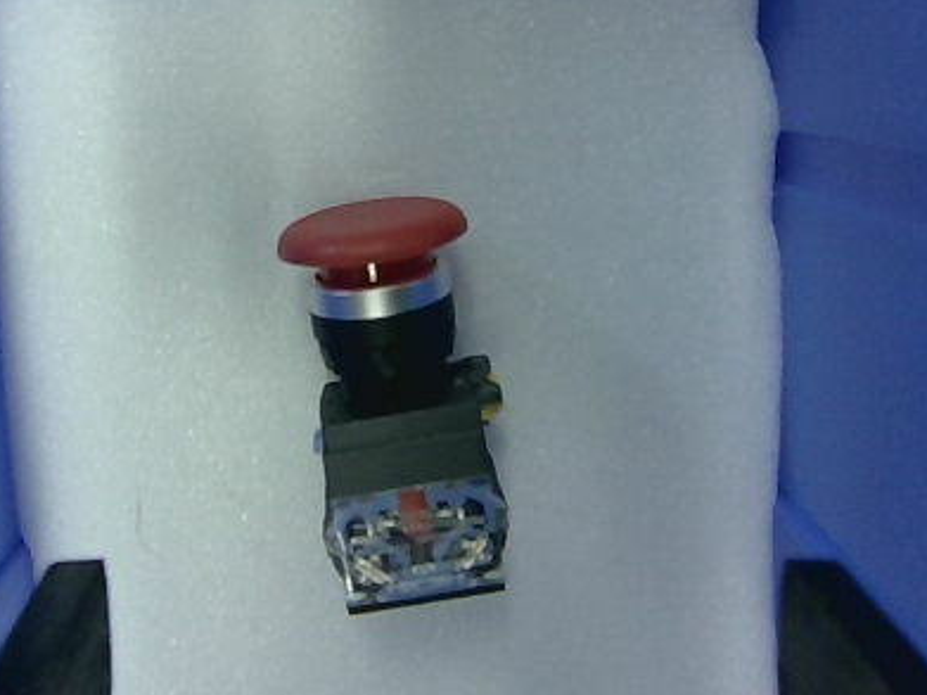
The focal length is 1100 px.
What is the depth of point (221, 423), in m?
0.25
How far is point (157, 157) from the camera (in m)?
0.24
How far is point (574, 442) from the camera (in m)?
0.25
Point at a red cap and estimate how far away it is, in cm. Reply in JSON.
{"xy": [366, 243], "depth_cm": 20.7}
